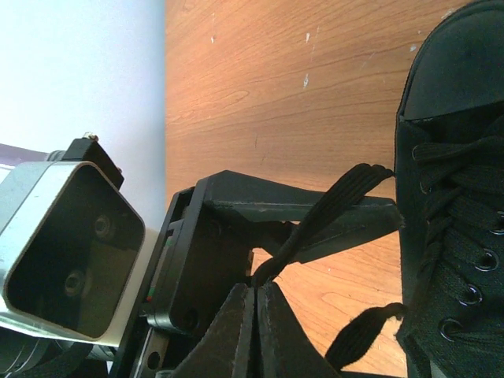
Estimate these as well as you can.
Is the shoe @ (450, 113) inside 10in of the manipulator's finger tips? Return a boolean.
True
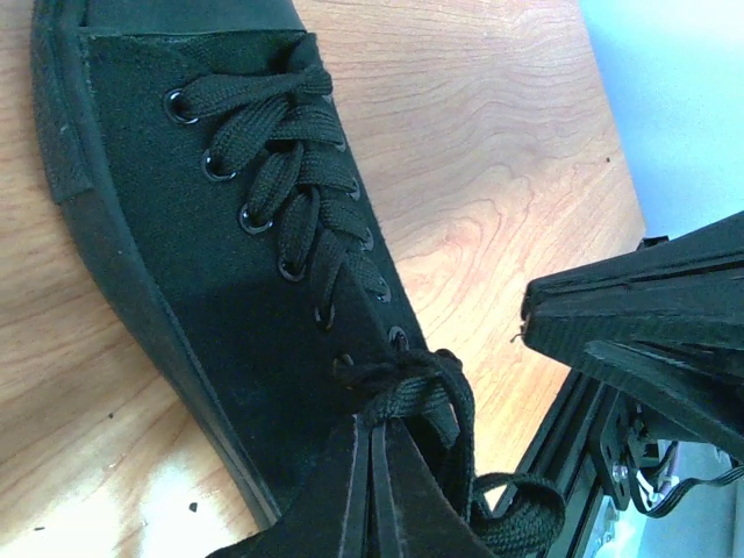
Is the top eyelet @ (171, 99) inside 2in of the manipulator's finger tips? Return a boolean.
False
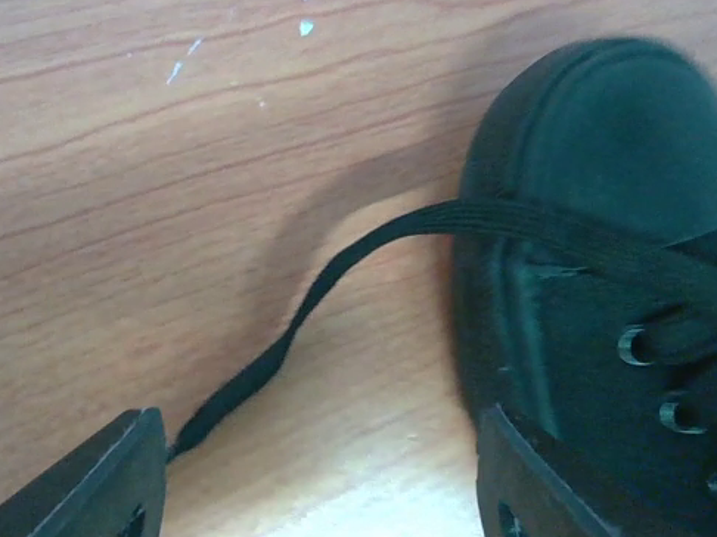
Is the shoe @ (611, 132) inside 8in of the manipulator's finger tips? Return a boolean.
True
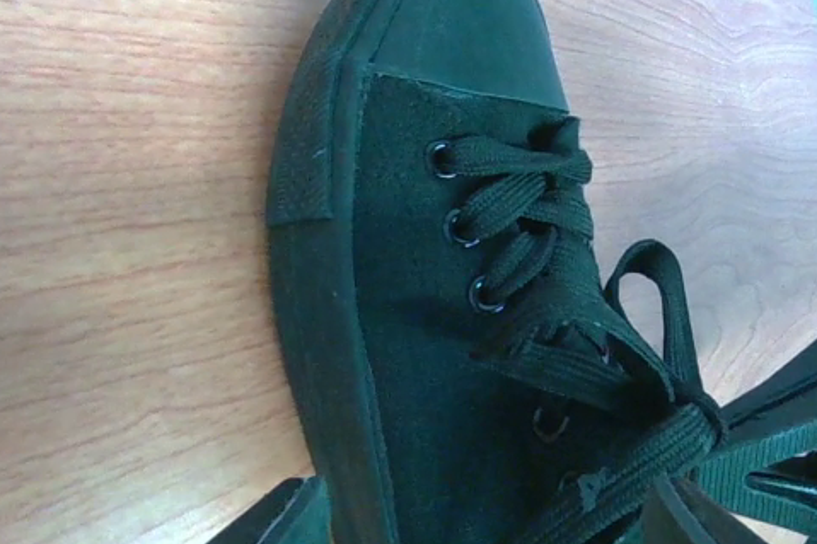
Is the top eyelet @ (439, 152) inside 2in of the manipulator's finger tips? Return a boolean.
False
